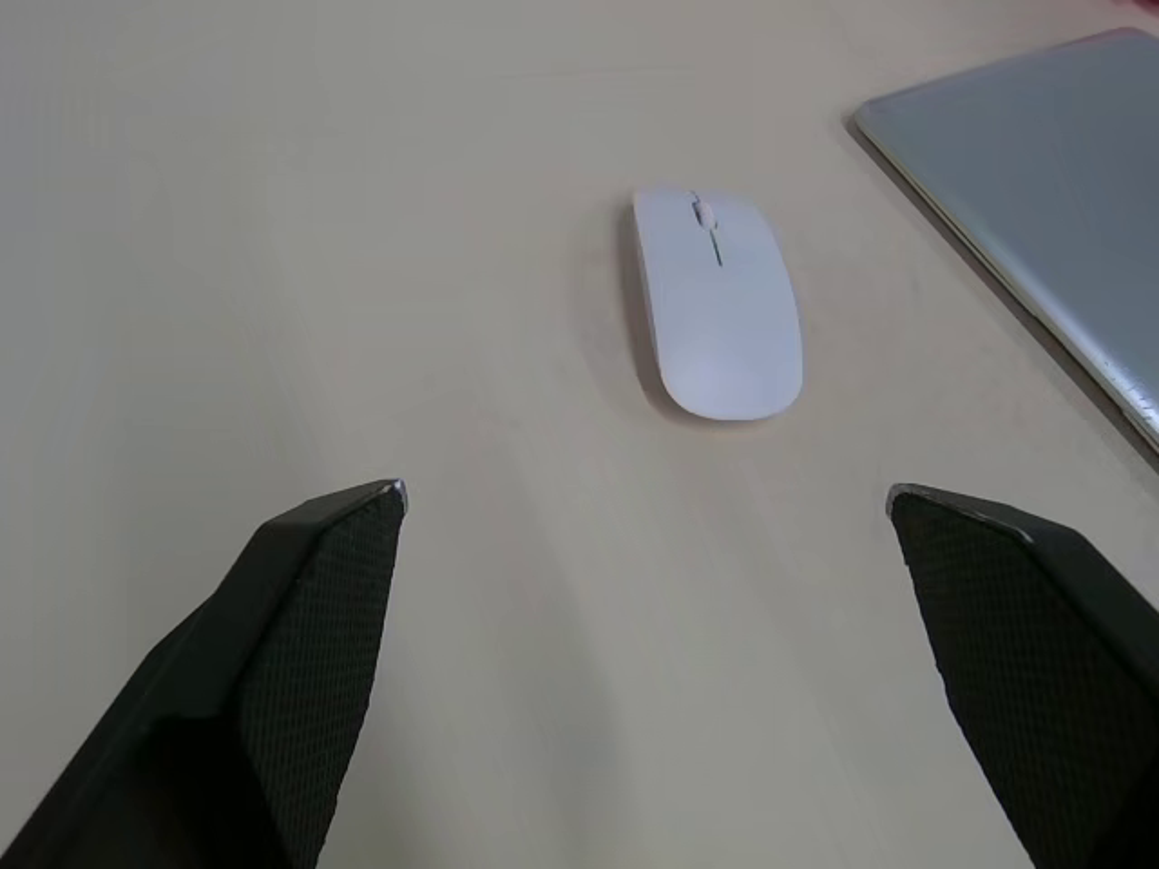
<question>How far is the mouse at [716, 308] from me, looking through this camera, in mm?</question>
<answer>About 259 mm.</answer>
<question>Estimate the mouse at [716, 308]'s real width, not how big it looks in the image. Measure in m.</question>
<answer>About 0.057 m.</answer>
